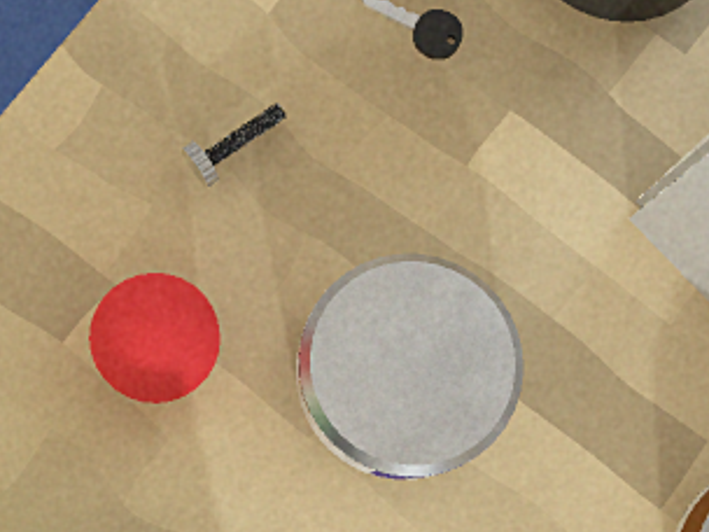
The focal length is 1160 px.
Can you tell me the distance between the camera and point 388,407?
1.405 ft

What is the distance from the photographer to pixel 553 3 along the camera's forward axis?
0.508 m

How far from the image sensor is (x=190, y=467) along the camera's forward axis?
1.479 feet

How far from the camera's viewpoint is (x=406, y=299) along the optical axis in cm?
43.8

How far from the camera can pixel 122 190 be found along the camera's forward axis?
0.473m
